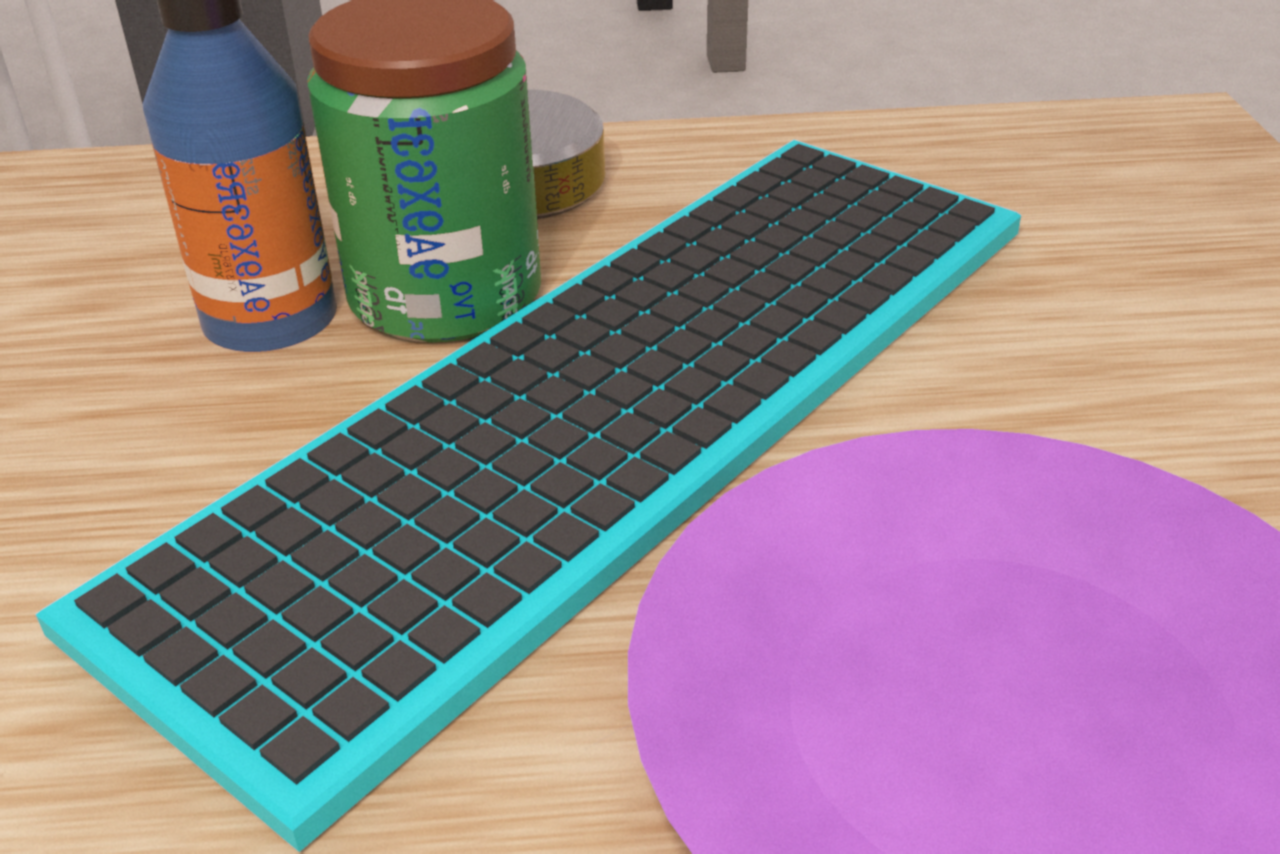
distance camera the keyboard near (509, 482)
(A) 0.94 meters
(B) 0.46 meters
B
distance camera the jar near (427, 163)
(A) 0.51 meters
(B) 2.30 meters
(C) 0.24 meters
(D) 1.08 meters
A
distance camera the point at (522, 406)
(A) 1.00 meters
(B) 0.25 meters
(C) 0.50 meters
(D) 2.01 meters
C
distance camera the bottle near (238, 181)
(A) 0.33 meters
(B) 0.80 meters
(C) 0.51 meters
C
